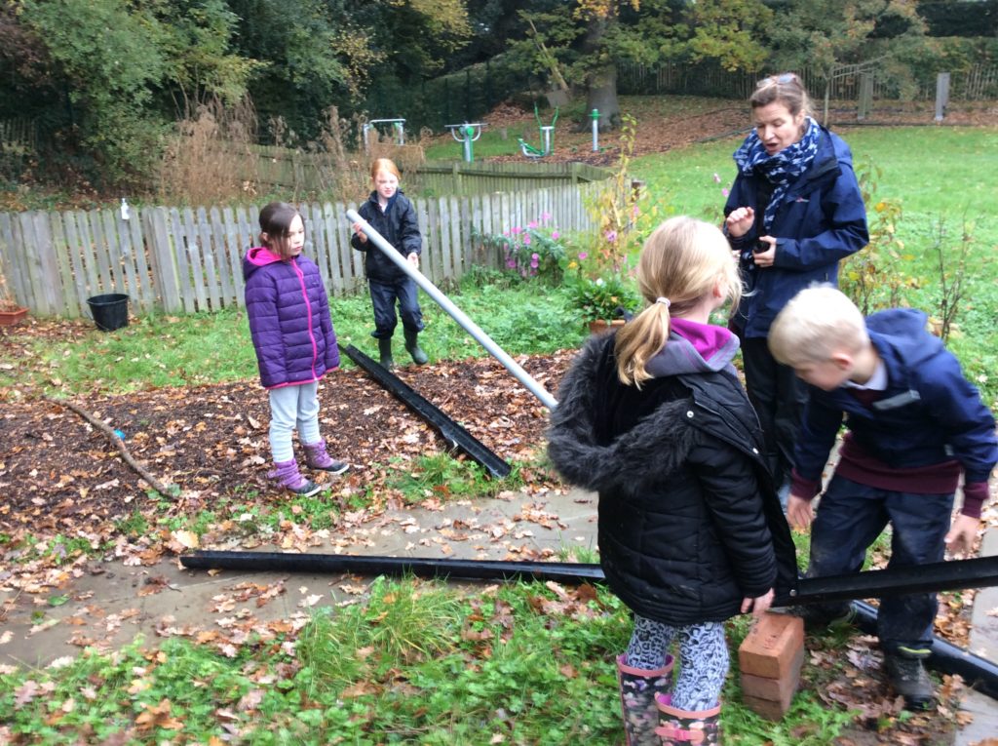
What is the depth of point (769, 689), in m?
2.902
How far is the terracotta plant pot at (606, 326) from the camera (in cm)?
716.0
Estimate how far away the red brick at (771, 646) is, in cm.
290.6
